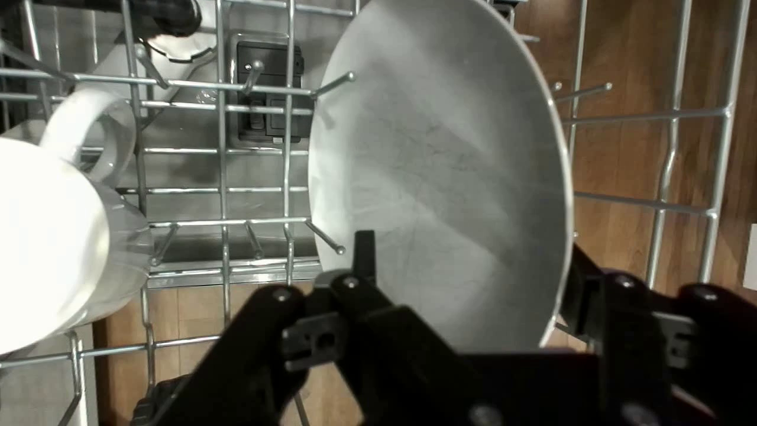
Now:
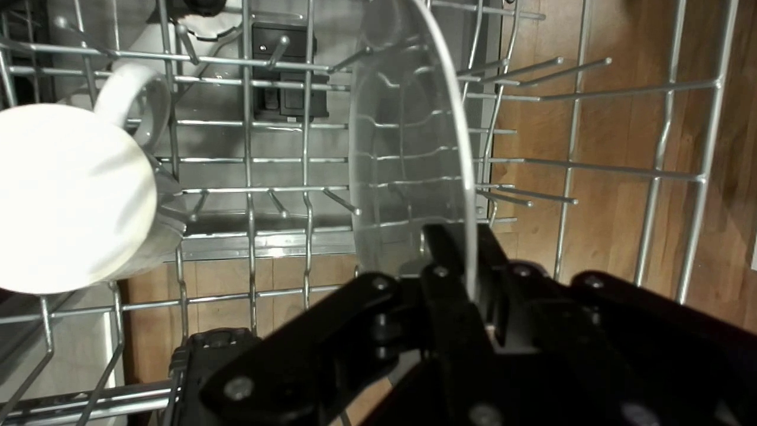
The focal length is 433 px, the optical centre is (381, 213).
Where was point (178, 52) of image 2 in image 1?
[146, 75]
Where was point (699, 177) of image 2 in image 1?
[709, 212]
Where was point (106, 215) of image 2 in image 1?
[50, 261]
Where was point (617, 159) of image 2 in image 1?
[608, 178]
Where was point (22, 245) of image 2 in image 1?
out of view
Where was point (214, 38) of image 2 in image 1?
[188, 59]
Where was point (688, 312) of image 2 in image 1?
on the gripper
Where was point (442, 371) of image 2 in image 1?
on the gripper
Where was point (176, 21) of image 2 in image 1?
[146, 42]
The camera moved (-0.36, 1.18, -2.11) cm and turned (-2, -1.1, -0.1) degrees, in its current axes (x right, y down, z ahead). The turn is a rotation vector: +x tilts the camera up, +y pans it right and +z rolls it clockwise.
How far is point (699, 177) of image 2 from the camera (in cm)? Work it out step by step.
Same point in image 1: (709, 212)
Lens distortion: small
Without the rotation = (709, 212) rotated by (2, 1.1, 0.1) degrees = (723, 197)
Disparity in x = 723 - 699 = 24 px
Pixels from centre = 723 - 381 = 342 px
Depth = (focal length × move right - pixels from centre × move ahead) / disparity = (433 × (-0.36) - 342 × (-2.11)) / 24 = (-155.88 - (-721.62)) / 24 = 565.74 / 24 = 23.6 cm
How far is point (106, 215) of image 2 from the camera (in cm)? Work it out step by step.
Same point in image 1: (50, 261)
Lens distortion: small
Without the rotation = (50, 261) rotated by (2, 1.1, 0.1) degrees = (64, 245)
Disparity in x = 64 - 106 = -42 px
Pixels from centre = 64 - 381 = -317 px
Depth = (focal length × move right - pixels from centre × move ahead) / disparity = (433 × (-0.36) - (-317) × (-2.11)) / (-42) = (-155.88 - 668.87) / (-42) = -824.75 / (-42) = 19.6 cm
